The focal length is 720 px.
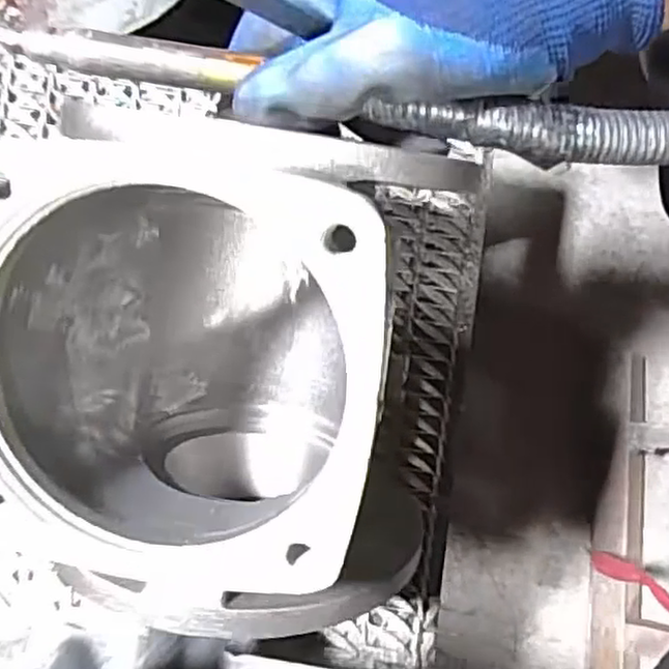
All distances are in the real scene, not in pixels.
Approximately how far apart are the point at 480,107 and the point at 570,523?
1.564 ft

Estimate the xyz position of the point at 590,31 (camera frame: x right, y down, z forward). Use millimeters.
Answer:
(90, -106, 244)

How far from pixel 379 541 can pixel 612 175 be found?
434 mm

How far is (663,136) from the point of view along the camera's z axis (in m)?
0.265

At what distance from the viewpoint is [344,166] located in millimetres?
247

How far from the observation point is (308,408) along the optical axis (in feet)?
1.350

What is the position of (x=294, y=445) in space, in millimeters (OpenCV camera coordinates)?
(-22, 63, 411)

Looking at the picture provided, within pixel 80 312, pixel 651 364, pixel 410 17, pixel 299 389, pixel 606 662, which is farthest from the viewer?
pixel 651 364

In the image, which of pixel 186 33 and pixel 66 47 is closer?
pixel 66 47

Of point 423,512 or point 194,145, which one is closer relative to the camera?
point 194,145

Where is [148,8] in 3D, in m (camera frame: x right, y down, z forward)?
(-0.119, -0.210, 0.478)

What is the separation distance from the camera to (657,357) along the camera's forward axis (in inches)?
25.88

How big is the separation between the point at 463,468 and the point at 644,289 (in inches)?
9.78

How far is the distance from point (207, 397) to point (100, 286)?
10.3cm

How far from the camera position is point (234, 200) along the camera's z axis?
24.1cm

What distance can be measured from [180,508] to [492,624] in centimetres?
41.1

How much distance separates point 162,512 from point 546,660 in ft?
1.470

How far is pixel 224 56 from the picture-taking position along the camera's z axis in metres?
0.272

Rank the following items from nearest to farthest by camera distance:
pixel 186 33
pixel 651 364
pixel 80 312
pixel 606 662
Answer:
pixel 80 312
pixel 186 33
pixel 606 662
pixel 651 364

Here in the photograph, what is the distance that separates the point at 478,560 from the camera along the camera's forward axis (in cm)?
62.4

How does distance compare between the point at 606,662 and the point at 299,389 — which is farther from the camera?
the point at 606,662

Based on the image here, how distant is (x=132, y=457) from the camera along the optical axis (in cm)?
33.5

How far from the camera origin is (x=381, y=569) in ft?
1.446
